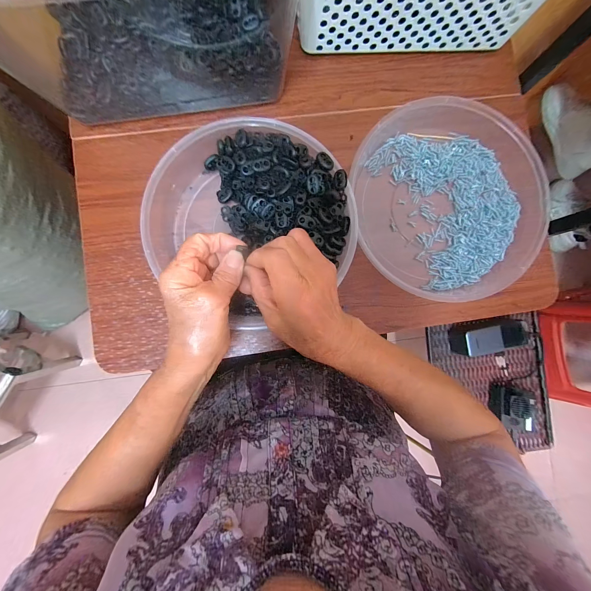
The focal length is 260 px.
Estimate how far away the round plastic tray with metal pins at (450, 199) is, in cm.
31.3
